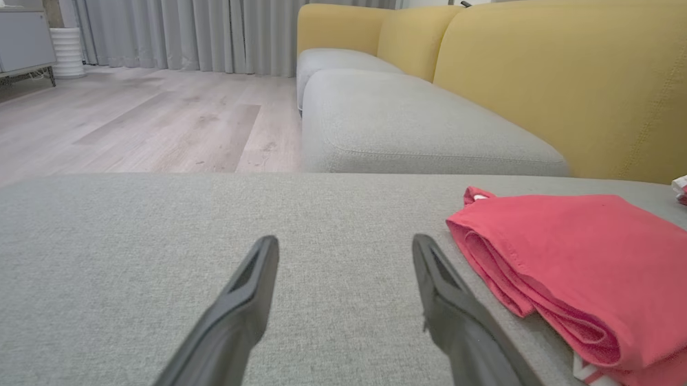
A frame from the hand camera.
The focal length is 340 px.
Estimate the camera's range to the yellow backrest seen at x=604, y=80.
0.71 m
How far off is pixel x=408, y=202 from whoever took this picture?
0.35 m
In this picture, how far from the camera is pixel x=16, y=282?
0.21 m
Quick one: depth of pixel x=245, y=100?
2.42 m
how far away is pixel x=285, y=74 from the camera in this shot
3.54 m
Length of the straight line joining the yellow backrest seen at x=604, y=80 and pixel x=86, y=106?
2.41 m
